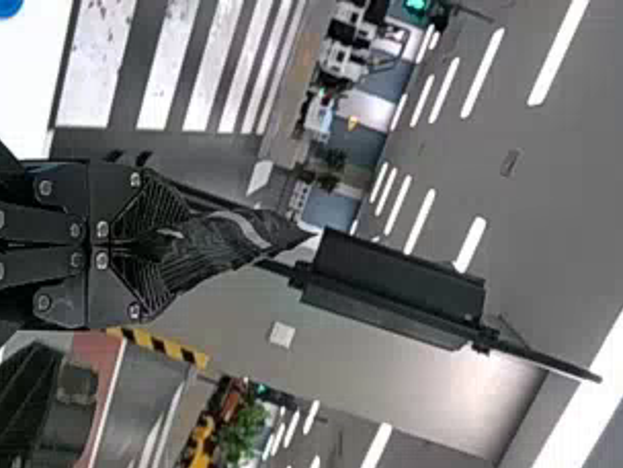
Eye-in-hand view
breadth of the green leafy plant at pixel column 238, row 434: 0.71 m.
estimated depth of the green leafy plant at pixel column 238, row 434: 9.40 m.
